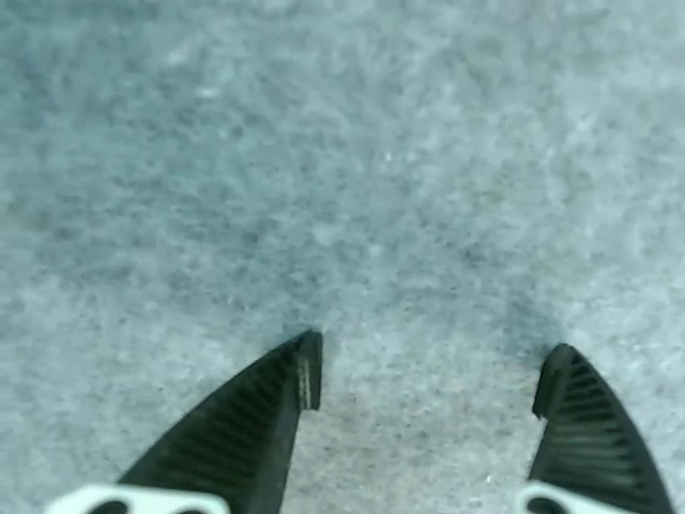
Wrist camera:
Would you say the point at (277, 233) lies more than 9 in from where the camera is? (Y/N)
N.
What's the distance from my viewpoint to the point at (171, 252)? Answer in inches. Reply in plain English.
The range from the camera to the point at (171, 252) is 4.2 in.
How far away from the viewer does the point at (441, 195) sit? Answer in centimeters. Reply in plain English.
The estimated depth of the point at (441, 195) from the camera is 10.1 cm.
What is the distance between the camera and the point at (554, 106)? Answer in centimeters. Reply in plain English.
The camera is separated from the point at (554, 106) by 9.4 cm.
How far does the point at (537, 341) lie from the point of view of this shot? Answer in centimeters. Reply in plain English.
Along the camera's viewing axis, the point at (537, 341) is 11.5 cm out.
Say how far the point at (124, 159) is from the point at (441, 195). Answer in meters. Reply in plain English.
The distance of the point at (124, 159) from the point at (441, 195) is about 0.066 m.
